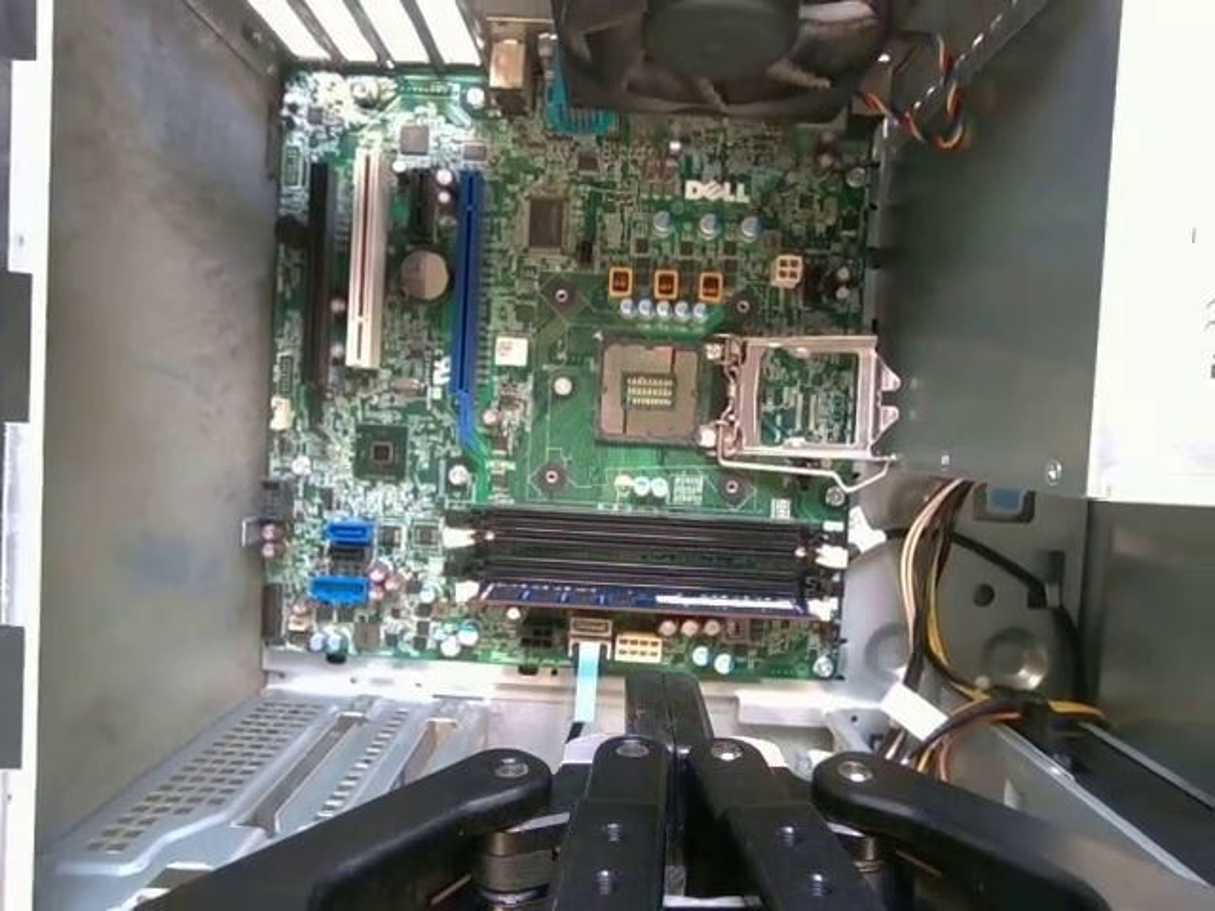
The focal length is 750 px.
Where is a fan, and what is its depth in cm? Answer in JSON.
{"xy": [728, 57], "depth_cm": 22.0}
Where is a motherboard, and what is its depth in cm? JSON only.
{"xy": [524, 295], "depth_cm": 31.2}
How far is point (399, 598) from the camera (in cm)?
31.9
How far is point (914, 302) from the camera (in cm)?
28.1
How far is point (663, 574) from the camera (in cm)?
31.1
